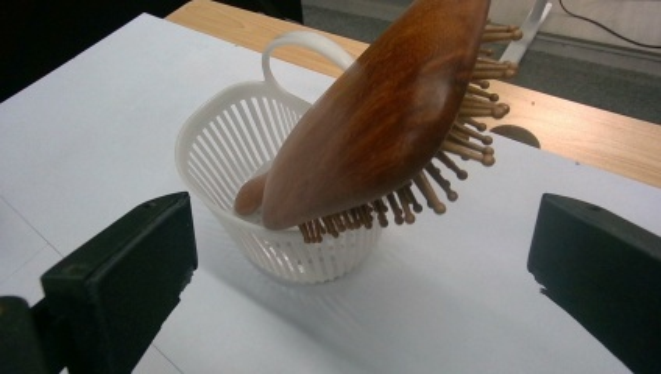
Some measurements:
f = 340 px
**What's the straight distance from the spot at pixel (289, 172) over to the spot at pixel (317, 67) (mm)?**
about 325 mm

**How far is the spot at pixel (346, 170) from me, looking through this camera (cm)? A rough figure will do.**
about 9 cm

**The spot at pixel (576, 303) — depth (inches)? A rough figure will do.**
about 3 in

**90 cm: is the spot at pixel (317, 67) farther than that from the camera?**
no

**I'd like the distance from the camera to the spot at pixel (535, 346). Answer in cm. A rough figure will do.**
about 21 cm

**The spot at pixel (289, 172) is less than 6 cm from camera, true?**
no

